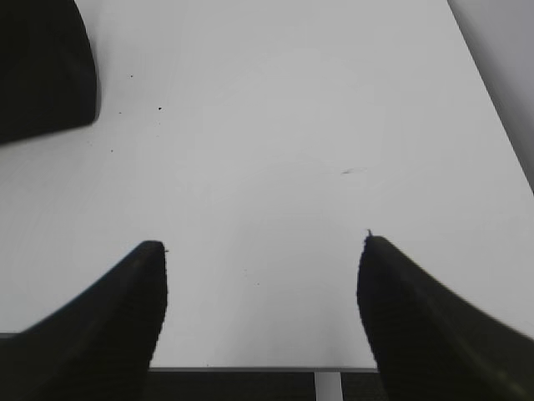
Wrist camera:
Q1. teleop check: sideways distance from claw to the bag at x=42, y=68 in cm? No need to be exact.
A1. Approximately 20 centimetres left.

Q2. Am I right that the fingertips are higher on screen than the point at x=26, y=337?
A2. Yes.

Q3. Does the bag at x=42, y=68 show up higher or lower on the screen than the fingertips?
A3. In the image, the bag at x=42, y=68 appears higher than the fingertips.

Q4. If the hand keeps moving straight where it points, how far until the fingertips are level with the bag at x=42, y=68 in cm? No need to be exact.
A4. 29 centimetres from the fingertips.

